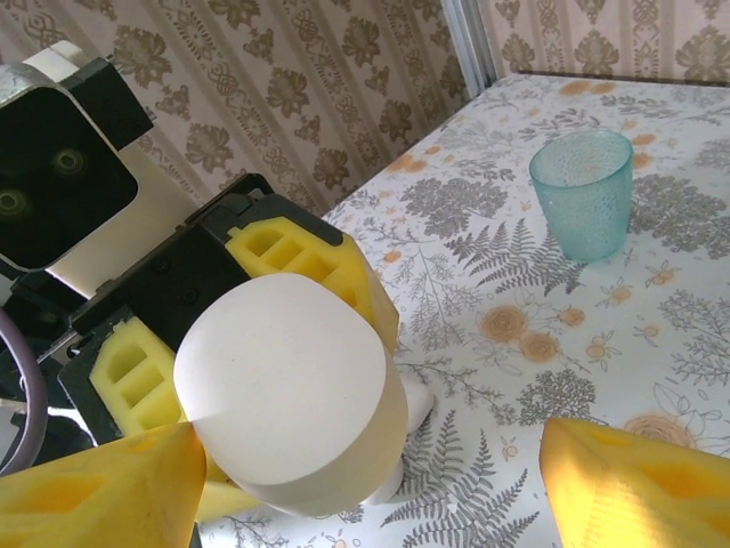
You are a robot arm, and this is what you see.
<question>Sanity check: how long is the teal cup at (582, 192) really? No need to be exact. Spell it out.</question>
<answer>One hundred fourteen millimetres.</answer>
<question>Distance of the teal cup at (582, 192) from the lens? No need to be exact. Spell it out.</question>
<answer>Three hundred thirty-seven millimetres.</answer>
